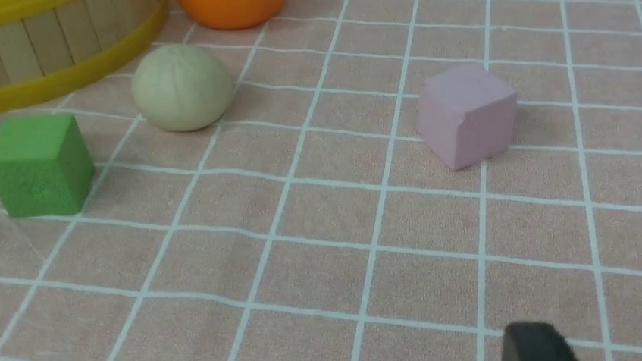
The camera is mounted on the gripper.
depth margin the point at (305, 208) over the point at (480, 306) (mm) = 49
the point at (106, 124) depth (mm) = 393
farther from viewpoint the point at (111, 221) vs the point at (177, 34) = point at (177, 34)
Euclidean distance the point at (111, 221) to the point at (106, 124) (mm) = 81
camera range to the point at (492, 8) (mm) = 471
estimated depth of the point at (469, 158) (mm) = 347
